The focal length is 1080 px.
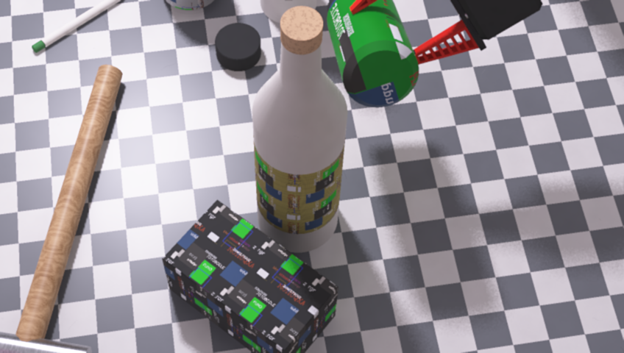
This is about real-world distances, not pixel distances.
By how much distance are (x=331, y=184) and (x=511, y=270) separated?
20.6cm

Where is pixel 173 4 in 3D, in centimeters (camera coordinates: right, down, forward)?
(-14.5, -17.9, 112.4)

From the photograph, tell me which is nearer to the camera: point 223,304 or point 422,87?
point 223,304

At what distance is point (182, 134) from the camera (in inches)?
41.66

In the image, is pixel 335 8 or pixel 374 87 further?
pixel 335 8

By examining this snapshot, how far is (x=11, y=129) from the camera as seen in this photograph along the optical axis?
41.62 inches

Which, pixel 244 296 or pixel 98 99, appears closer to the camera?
pixel 244 296

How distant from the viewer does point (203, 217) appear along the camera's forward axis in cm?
93.9

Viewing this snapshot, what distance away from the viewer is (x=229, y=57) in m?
1.077

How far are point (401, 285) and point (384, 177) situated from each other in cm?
11.3

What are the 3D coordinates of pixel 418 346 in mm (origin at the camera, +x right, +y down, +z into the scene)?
(95, 151, 958)

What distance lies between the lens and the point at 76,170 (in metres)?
1.007

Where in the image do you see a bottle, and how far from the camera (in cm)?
[299, 140], 82.9 cm

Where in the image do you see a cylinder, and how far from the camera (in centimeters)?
(238, 47), 108.3 centimeters

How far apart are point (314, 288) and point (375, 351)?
9.3cm

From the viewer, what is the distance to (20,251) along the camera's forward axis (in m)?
0.994

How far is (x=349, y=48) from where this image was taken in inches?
34.47

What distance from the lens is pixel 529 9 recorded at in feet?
2.951

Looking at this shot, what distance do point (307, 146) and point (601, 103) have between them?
1.287ft
